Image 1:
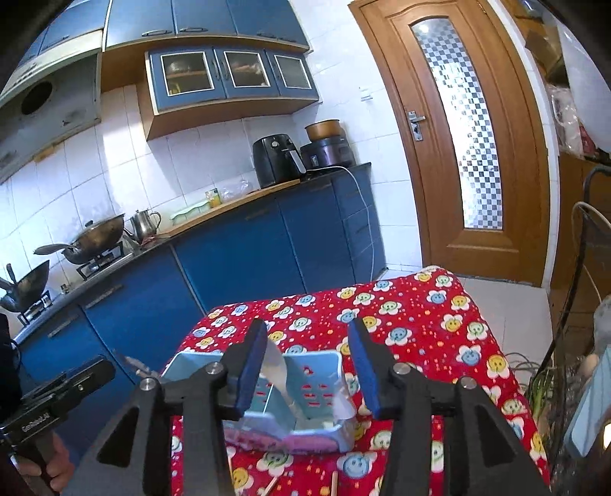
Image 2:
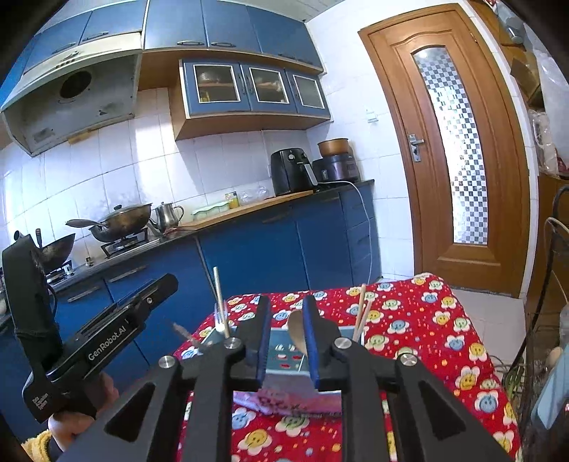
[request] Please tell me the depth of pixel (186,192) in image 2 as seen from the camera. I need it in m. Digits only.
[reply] 1.165
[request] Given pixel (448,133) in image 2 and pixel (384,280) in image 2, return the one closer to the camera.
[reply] pixel (448,133) in image 2
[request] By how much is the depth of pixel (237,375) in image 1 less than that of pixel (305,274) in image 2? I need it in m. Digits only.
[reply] 1.028
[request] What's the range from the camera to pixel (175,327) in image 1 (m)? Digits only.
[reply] 0.689
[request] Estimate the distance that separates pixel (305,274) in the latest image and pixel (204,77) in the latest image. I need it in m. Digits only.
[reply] 1.206
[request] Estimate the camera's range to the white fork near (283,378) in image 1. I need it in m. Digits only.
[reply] 0.193
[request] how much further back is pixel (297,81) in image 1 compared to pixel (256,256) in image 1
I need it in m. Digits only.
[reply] 0.270
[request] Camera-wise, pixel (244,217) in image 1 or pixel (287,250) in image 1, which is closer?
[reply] pixel (244,217) in image 1
